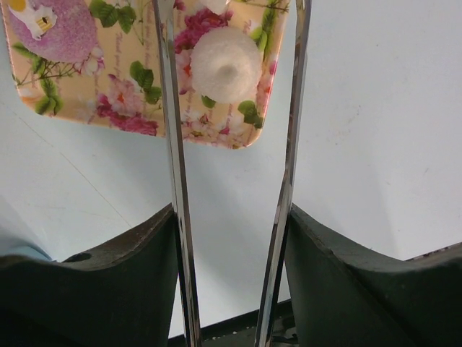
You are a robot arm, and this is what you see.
Determine the physical width of the white cake at (225,63). I need it in centimeters. Just the number.
5.3
Taking depth into account, what's the distance between the pink cake at (54,28) and the white cake at (225,63)? I need it in centimeters. Just the number.
12.3
